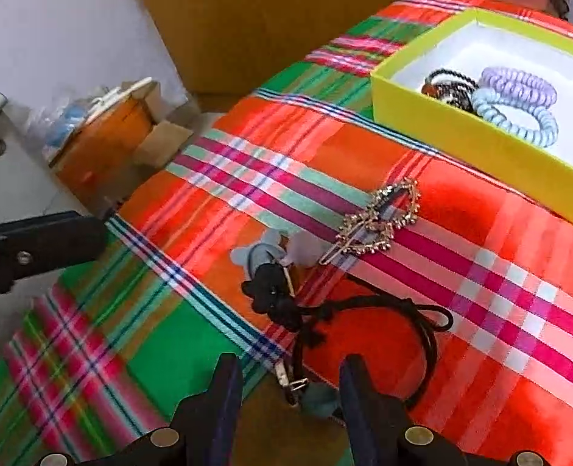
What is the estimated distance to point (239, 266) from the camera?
173 millimetres

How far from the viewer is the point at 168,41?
0.989 metres

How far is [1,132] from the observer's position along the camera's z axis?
33.2 cm

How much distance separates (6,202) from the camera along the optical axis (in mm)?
352

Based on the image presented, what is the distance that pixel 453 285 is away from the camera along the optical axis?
0.141 metres

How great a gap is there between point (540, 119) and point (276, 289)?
18.4 centimetres

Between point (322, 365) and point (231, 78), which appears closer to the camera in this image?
point (322, 365)

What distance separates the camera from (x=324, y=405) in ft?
0.393

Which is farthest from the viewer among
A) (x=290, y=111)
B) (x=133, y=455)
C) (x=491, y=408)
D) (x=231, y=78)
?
(x=231, y=78)

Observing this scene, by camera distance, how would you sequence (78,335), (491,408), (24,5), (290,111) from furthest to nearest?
(24,5), (290,111), (78,335), (491,408)

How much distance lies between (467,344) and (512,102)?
158 millimetres

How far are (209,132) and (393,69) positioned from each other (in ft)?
0.414

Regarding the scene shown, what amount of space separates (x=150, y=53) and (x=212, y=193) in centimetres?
102.3

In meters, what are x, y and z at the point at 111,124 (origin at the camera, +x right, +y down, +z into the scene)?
(-0.377, -0.242, 0.728)

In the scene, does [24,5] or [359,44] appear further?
[24,5]

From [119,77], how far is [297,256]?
3.420 feet

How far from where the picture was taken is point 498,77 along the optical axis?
196 mm

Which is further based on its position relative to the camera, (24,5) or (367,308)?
(24,5)

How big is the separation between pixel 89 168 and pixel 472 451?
2.446ft

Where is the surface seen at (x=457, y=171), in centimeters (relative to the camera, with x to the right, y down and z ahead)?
(8.7, -3.3, 17.5)

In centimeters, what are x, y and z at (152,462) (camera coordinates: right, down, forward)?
(-2.8, 4.7, 6.3)

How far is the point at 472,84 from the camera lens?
206mm

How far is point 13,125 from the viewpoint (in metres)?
0.349
